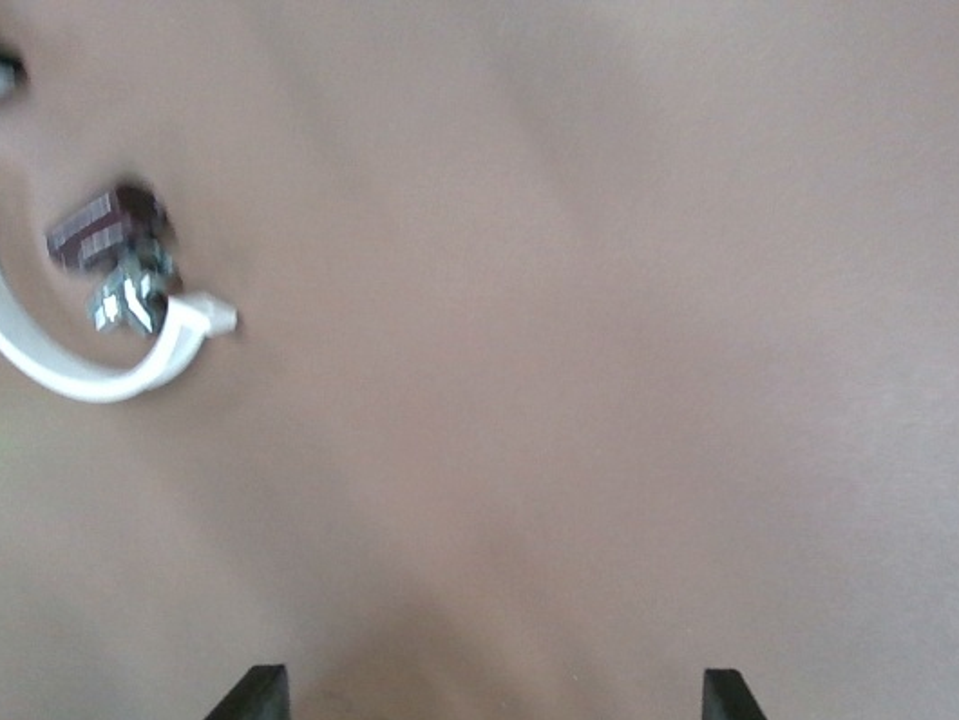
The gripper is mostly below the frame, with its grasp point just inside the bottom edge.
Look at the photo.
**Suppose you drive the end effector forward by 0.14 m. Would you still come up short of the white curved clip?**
yes

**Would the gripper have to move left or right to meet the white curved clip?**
Looks like left.

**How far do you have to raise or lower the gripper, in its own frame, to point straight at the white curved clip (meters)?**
The white curved clip is 0.110 m up.

